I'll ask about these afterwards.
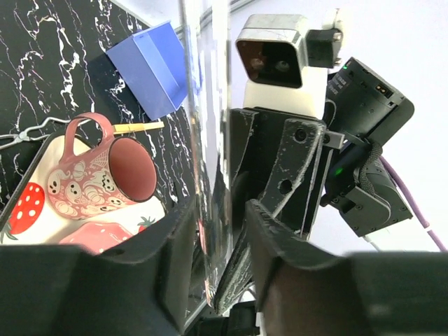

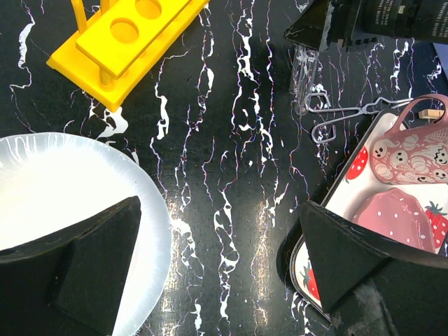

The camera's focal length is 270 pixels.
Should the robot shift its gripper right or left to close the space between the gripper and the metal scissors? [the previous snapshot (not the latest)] Left
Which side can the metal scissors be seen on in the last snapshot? Right
